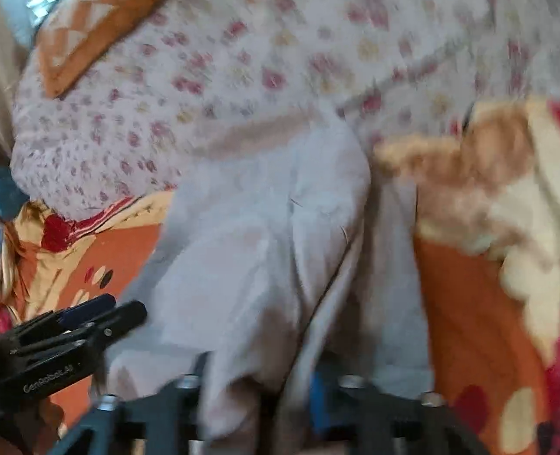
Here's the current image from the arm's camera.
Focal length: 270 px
(1) closer one? point 427,67 / point 315,326
Solution: point 315,326
(2) Between point 140,430 and point 137,54, which is nearer the lens?
Solution: point 140,430
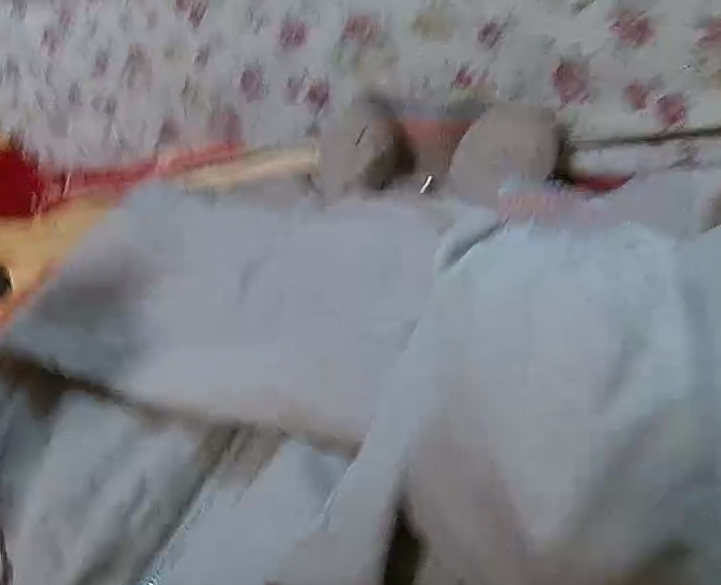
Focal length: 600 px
(3) closer one? point 336,16 / point 248,497
Solution: point 248,497
(4) Between point 114,369 and point 77,73, which is nearer the lens?
Solution: point 114,369
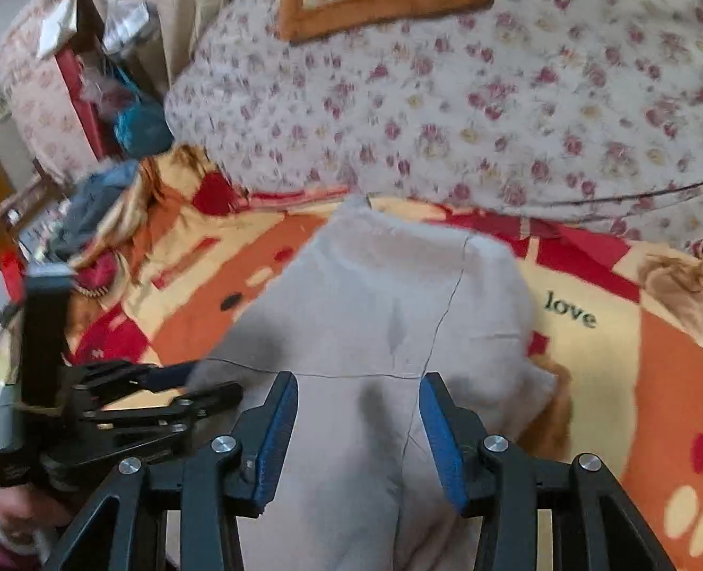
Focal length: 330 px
(5) closer one? point 510,71 / point 299,41
Solution: point 510,71
(6) Between point 265,479 and point 489,151, which is nearer the lens?
Solution: point 265,479
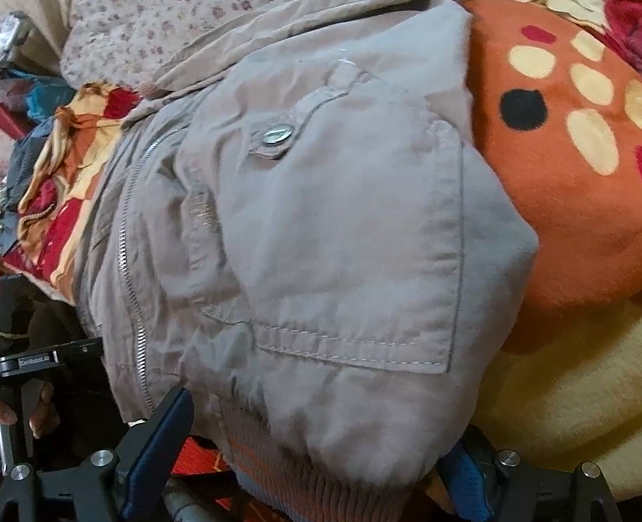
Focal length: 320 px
(7) closer one? point 87,502 / point 127,133
Solution: point 87,502
(8) Between point 545,284 and point 502,85, which is nearer the lens?
Solution: point 545,284
